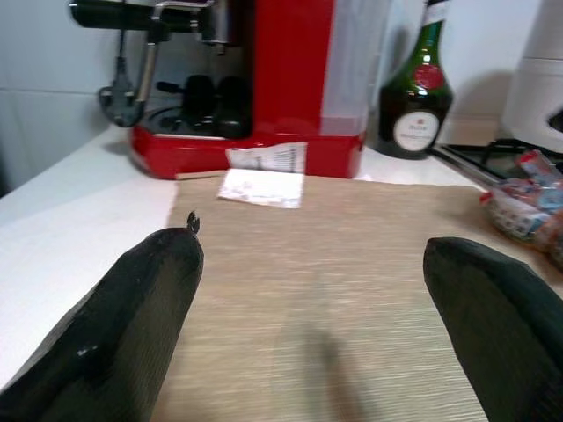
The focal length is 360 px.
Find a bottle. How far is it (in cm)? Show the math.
Position in the image: (415, 100)
Endpoints: (399, 70), (451, 92)
Span in the image = sqrt((451 - 399)^2 + (92 - 70)^2) = 56 px
Real span ≈ 7.5 cm
Distance from the camera = focal length * real span / span in the image = 360 * 7.5 / 56 = 48.2 cm
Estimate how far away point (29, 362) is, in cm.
5.5
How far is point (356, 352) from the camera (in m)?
0.172
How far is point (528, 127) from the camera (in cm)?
42.6
